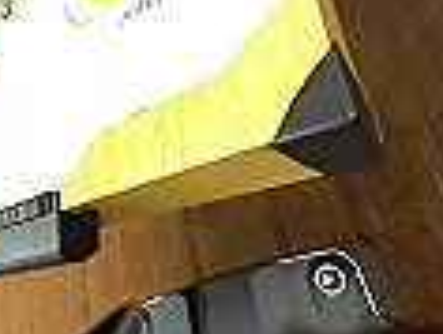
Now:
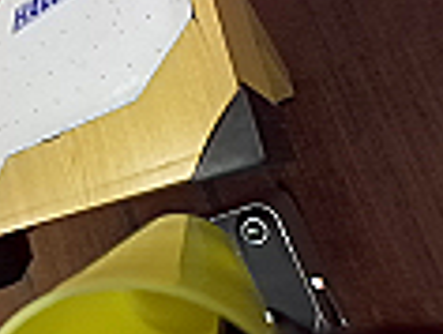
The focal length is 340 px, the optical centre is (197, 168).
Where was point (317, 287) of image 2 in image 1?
out of view
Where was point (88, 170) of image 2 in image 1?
[168, 140]
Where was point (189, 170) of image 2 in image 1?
[271, 133]
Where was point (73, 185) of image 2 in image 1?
[151, 155]
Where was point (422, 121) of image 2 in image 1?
out of view
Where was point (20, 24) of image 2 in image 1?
[129, 18]
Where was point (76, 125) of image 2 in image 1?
[164, 99]
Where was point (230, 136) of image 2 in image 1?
[319, 97]
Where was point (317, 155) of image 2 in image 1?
[408, 211]
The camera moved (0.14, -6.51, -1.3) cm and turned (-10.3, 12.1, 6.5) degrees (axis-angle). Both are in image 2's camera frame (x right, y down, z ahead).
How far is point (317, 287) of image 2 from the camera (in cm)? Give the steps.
Same point in image 1: out of view, so can't triangulate
Estimated depth ≈ 70.1 cm
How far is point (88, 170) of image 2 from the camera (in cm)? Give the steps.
Same point in image 1: (168, 140)
Lens distortion: small
Without the rotation = (168, 140) rotated by (10.3, -12.1, -6.5) degrees = (84, 82)
Disparity in y = 82 − 170 = -88 px
Pixels from centre = 82 − 168 = -86 px
Depth = (focal length × move down − pixels from centre × move ahead) / disparity = (340 × (-6.51) − (-86) × (-1.3)) / (-88) = (-2213.4 − 111.8) / (-88) = -2325.2 / (-88) = 26.4 cm
